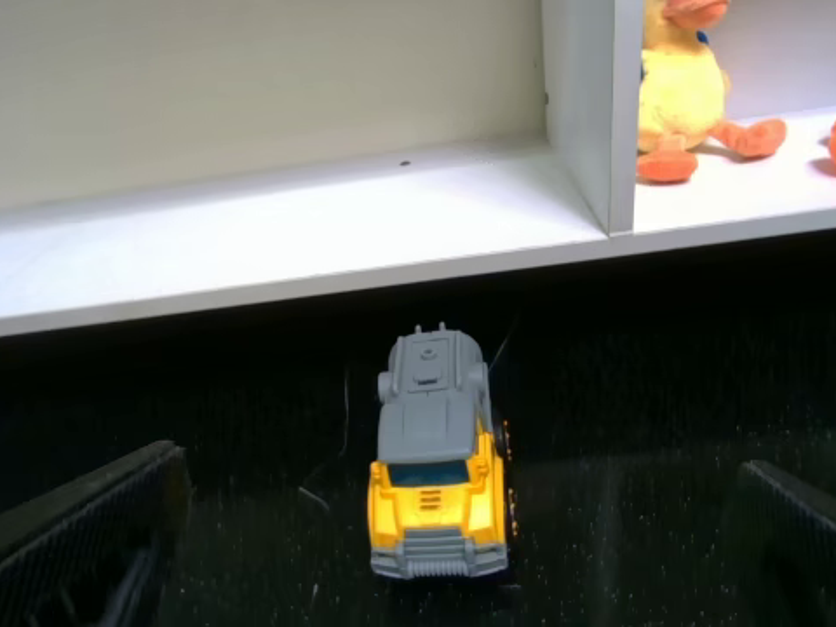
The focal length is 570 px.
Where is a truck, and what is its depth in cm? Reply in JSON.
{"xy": [438, 495], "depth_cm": 22.3}
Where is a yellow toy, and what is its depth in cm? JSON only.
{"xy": [687, 84], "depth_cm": 32.9}
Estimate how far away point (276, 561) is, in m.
0.265
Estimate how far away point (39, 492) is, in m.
0.328
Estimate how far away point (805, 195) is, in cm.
29.3
